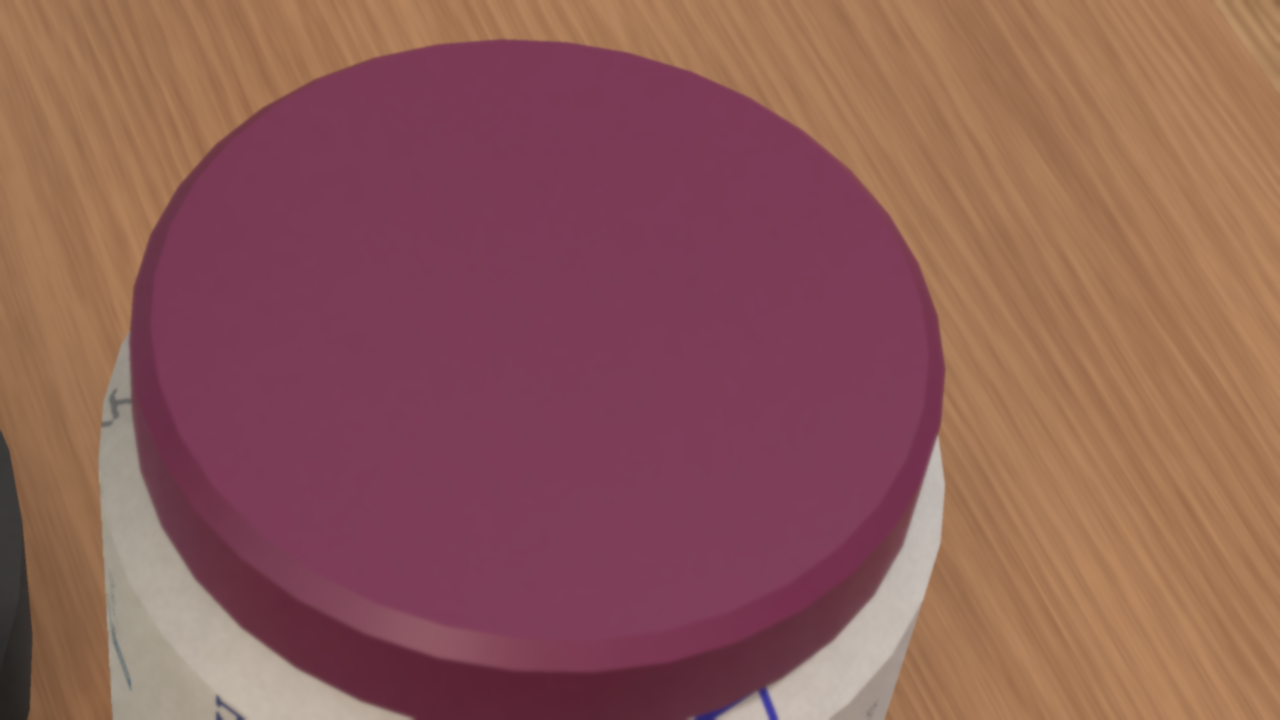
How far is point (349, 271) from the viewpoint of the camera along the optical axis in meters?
0.280

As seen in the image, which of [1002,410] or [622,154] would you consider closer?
[622,154]

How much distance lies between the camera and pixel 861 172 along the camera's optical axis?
490 mm

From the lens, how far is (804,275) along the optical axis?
28.6 centimetres

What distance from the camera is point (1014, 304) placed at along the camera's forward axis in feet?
1.558

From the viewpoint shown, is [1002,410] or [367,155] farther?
[1002,410]

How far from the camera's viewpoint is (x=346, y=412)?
27.0 centimetres

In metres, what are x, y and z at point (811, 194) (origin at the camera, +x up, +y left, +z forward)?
(0.016, -0.017, 0.293)

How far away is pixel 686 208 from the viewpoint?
0.290 metres

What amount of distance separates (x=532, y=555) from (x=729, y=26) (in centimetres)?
25.9

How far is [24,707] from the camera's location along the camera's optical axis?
1.307 feet

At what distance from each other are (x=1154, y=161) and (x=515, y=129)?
0.228 m

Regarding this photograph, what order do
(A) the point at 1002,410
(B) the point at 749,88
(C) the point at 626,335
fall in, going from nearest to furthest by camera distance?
(C) the point at 626,335 < (A) the point at 1002,410 < (B) the point at 749,88

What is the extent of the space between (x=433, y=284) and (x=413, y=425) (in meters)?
0.017

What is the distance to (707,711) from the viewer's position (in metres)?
0.268

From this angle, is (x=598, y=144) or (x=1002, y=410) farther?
(x=1002, y=410)

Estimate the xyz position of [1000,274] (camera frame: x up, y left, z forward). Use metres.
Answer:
(0.014, -0.059, 0.479)

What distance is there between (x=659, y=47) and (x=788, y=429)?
23.7 centimetres

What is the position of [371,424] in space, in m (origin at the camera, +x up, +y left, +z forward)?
(-0.006, 0.025, 0.269)

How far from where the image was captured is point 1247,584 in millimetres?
444

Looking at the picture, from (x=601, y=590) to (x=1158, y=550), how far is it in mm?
204

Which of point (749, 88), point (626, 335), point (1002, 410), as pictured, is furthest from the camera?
point (749, 88)

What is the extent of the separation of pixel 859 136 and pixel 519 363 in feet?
0.748
